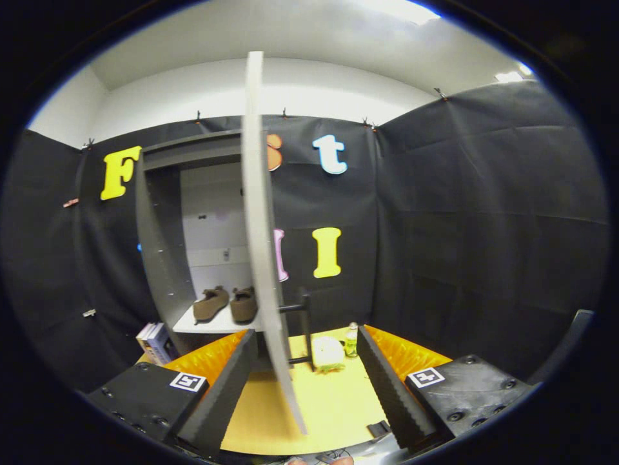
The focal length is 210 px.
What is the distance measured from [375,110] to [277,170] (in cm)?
97.5

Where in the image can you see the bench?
(334,407)

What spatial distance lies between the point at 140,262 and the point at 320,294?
1059 mm

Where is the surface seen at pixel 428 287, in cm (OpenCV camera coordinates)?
(63.9, 33.1, 96.9)

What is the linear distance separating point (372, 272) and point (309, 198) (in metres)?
0.672

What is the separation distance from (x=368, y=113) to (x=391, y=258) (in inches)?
46.41

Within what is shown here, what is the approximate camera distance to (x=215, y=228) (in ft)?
2.505

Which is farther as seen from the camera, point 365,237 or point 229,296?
point 365,237

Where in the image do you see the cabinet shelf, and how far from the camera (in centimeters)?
(211, 325), 56.5 centimeters

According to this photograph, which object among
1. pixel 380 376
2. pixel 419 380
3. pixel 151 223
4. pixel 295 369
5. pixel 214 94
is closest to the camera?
pixel 419 380

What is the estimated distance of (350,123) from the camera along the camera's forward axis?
1.207 metres

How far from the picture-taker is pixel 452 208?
81.2 centimetres

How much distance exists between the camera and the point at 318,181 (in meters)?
1.172

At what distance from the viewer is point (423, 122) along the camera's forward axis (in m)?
0.857

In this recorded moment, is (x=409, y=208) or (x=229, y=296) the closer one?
(x=229, y=296)

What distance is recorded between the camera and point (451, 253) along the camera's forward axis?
833mm

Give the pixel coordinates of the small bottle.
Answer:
[351,340]

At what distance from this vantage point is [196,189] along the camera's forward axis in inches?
28.94

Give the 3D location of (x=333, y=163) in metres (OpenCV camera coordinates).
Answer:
(0.143, -0.466, 1.186)

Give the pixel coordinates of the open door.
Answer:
[263, 258]

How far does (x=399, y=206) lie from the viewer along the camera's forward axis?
1.156 m
